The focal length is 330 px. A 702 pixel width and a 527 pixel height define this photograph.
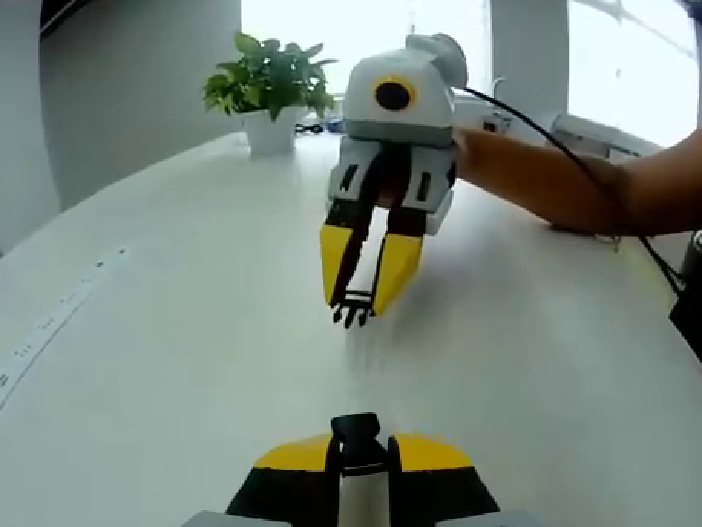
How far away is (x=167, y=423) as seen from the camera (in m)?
0.15

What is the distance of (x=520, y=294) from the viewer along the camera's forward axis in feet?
0.78

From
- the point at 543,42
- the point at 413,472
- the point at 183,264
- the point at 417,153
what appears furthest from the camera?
the point at 543,42

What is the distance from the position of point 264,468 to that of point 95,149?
3386 millimetres

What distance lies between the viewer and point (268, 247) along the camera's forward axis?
0.33 meters

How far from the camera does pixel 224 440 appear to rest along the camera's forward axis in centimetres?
14.0

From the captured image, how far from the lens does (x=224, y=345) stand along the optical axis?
0.20 m

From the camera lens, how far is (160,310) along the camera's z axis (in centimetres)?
24.1

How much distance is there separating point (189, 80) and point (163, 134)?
49.5 centimetres

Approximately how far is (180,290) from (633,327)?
1.298 feet

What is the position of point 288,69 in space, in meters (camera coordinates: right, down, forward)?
(-0.165, -0.520, 0.747)

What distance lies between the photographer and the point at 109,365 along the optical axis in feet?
0.60

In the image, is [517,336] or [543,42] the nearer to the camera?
[517,336]

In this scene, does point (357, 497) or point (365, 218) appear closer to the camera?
point (357, 497)

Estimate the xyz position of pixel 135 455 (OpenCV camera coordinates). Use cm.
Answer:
(-11.8, 10.1, 12.4)

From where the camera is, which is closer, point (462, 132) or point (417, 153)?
point (417, 153)

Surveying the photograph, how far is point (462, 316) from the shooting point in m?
0.22

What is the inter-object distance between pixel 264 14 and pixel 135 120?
1355 millimetres

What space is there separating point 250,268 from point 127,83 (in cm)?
288.4

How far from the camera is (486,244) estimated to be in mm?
314

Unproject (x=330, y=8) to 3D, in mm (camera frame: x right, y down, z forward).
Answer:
(-153, -1831, 1791)

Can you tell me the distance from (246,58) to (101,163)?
8.651ft

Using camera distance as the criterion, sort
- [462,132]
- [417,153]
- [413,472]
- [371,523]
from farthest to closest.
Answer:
[462,132]
[417,153]
[371,523]
[413,472]
